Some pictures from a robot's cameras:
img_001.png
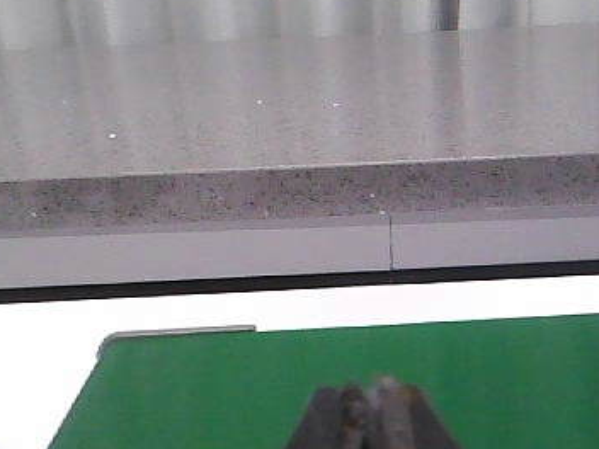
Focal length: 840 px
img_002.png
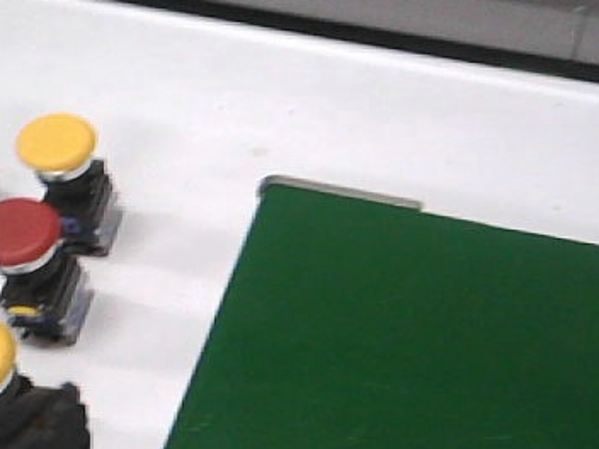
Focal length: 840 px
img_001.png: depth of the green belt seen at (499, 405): 0.344 metres
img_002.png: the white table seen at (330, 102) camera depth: 0.540 metres
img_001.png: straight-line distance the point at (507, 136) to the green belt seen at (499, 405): 0.330 metres
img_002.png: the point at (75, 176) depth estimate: 0.424 metres
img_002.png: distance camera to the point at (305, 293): 0.369 metres
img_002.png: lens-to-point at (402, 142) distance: 0.516 metres
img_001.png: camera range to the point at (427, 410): 0.103 metres
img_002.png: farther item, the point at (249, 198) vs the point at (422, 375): the point at (249, 198)
